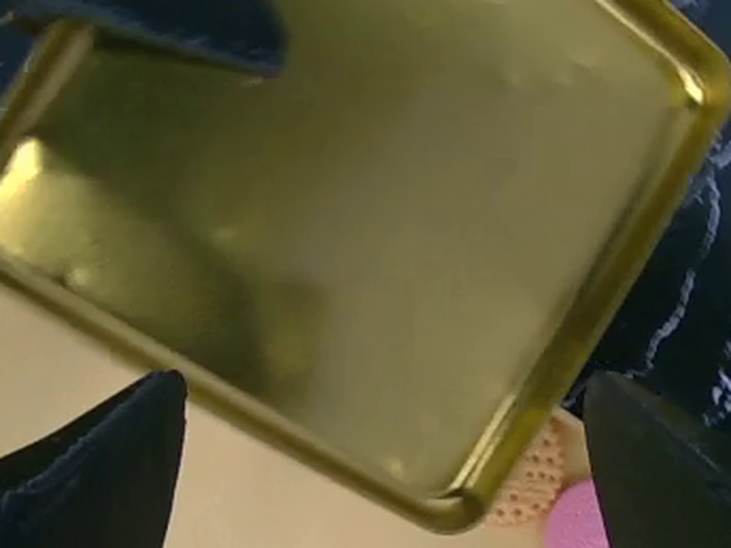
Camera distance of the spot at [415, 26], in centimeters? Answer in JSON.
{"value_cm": 24.3}
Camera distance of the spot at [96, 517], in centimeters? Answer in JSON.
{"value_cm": 10.7}
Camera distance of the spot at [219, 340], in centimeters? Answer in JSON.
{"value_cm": 22.8}
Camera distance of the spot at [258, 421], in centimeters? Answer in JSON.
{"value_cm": 23.1}
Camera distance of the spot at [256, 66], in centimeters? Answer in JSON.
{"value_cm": 22.7}
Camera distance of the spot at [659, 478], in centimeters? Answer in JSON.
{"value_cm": 10.8}
